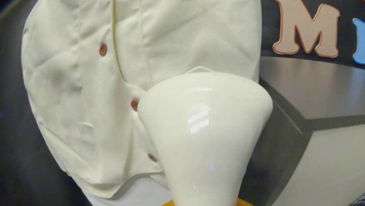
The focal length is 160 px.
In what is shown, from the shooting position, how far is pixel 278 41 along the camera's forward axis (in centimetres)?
43.5

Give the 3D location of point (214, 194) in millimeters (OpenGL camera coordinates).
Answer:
(18, -64, -85)

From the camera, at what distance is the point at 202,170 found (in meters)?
0.091

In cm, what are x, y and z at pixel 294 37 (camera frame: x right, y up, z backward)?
(35.3, 27.6, -41.4)

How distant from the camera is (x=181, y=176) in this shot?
0.312 ft

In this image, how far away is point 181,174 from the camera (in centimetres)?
9.5

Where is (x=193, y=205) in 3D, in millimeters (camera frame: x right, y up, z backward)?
(4, -73, -84)

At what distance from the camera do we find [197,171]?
9.2 cm

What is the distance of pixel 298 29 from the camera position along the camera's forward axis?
15.51 inches

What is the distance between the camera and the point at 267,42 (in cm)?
44.6

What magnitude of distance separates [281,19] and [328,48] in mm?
229

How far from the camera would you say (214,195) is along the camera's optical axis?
8.4cm

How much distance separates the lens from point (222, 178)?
0.089 m
